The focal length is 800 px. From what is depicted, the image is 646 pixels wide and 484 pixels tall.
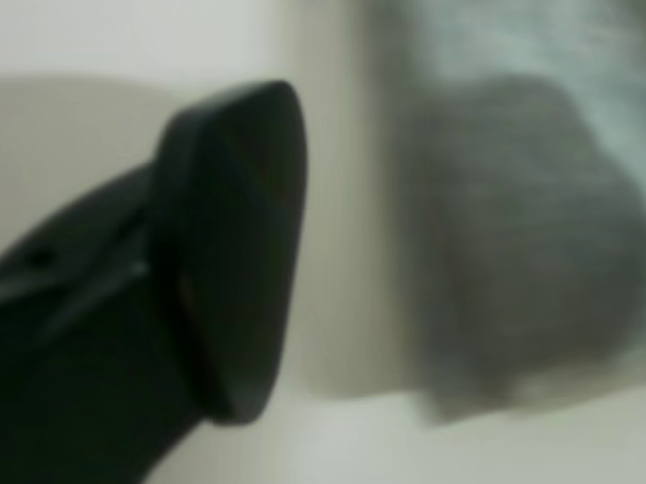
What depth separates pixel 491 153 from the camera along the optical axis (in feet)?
0.431

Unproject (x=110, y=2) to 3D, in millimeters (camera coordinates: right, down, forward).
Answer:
(-33, -39, 137)

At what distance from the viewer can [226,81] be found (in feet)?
0.447

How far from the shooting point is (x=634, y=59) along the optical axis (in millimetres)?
126

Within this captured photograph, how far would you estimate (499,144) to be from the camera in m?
0.131

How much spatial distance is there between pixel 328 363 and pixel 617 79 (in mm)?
69

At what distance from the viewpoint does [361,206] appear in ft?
0.452

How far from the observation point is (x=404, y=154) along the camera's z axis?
0.135 metres

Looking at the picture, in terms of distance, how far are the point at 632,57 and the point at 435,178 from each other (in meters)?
0.039

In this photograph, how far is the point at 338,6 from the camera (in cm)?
13.3

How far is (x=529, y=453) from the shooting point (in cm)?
13.9

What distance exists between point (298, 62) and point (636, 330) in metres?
0.073

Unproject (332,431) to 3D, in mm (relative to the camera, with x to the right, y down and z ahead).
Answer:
(3, 32, 143)

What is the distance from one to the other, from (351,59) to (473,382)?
0.194 feet

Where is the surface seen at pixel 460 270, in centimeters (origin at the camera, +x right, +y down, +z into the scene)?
(2.4, 0.5, 13.6)

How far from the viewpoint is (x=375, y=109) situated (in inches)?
5.31
